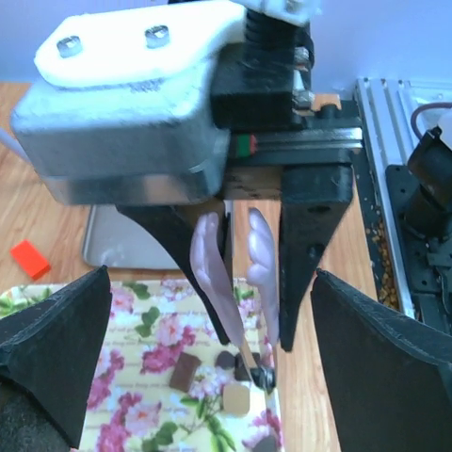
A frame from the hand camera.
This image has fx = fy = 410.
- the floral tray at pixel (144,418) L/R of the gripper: left
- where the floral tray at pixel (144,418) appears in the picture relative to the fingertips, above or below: below
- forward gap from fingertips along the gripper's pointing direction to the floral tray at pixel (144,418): 2.3 centimetres
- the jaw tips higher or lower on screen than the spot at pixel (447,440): higher
